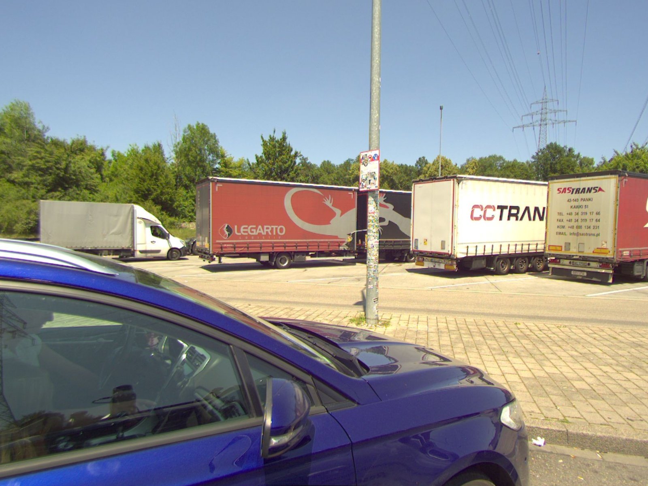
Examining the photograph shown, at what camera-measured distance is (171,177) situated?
43.6 meters

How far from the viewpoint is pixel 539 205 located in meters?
18.7

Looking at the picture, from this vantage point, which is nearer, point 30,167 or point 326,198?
point 326,198

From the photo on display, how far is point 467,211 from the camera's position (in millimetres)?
16293

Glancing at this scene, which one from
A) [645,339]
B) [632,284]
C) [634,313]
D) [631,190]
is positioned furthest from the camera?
[631,190]

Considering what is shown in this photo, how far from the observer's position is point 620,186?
1447cm

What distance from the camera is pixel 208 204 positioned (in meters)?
17.3

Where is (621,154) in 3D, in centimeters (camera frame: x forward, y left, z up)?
(3983, -2947, 845)

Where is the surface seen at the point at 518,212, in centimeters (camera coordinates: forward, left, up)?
(1791, -866, 130)

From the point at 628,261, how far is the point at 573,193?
325 cm

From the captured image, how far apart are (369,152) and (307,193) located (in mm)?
13340

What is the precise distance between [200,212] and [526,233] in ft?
49.0

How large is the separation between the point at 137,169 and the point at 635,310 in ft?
122

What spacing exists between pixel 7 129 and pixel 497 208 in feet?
149

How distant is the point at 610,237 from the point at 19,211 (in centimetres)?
3493

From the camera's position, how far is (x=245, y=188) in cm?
1803

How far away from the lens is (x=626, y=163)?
37.1 metres

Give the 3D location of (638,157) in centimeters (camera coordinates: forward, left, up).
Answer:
(3837, -2992, 783)

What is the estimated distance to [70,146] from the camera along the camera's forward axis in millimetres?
44037

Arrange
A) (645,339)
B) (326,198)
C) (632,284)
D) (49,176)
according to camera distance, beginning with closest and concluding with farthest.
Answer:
(645,339) → (632,284) → (326,198) → (49,176)

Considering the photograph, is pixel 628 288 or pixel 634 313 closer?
pixel 634 313

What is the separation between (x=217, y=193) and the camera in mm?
17371

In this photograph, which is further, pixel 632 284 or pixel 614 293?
pixel 632 284
